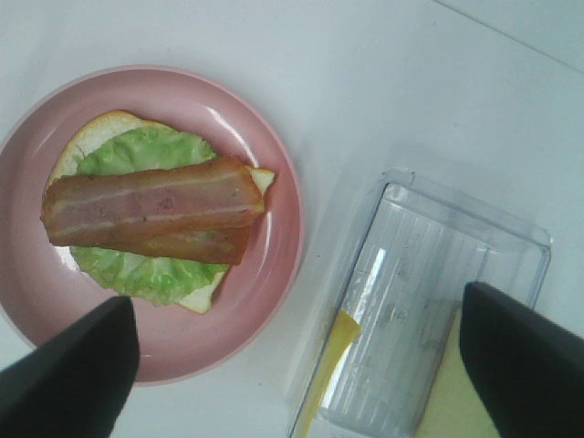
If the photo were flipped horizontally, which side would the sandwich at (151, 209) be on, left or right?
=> Right
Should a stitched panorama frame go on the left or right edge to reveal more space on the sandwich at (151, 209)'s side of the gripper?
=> Left
